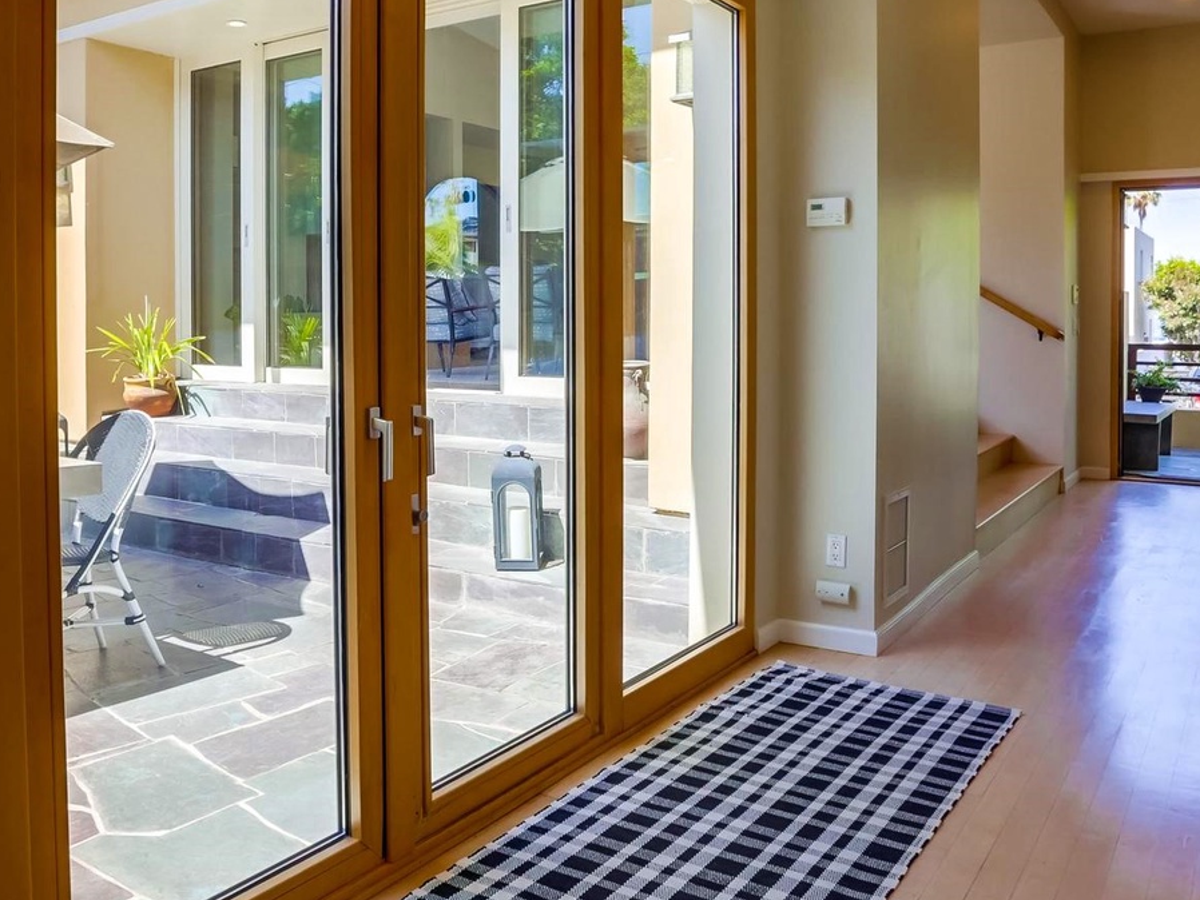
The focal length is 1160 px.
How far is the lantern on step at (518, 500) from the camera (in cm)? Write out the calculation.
Edge pixels: (514, 444), (520, 571)
Physical size ≈ 32.3 cm
Size in pixels = √((520 - 514)² + (571 - 444)²) = 127 px
Depth = focal length · physical size / size in pixels = 1160 · 32.3 / 127 = 295.0 cm
